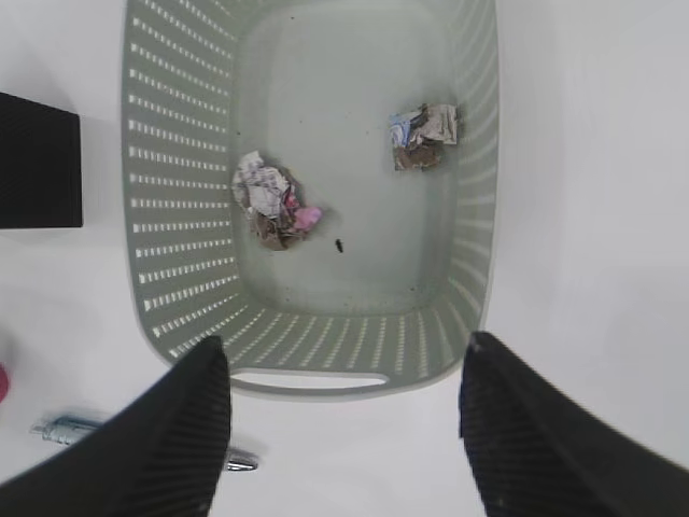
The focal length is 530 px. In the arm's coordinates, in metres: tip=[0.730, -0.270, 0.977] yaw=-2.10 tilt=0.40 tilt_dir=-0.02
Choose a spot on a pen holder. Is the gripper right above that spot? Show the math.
Pen holder: at (38, 161)
Going straight down, the gripper lands at: (401, 256)
Offset right in the image ≈ -0.203 m
Offset up in the image ≈ 0.055 m
Image right, in the arm's axes = (cos(yaw), sin(yaw)) = (cos(-2.10), sin(-2.10)) = (-0.505, -0.863)
Image up, in the arm's axes = (-sin(yaw), cos(yaw)) = (0.863, -0.505)
Move = offset right × image right + offset up × image up = -0.203 × (-0.505, -0.863) + 0.055 × (0.863, -0.505) = (0.150, 0.147) m
Goal = tip + move = (0.730, -0.270) + (0.150, 0.147) = (0.880, -0.123) m
Length of the move = √(0.150² + 0.147²) = 0.210 m
Lined up (within 0.02 m)? 0.210 ≥ 0.02, so no
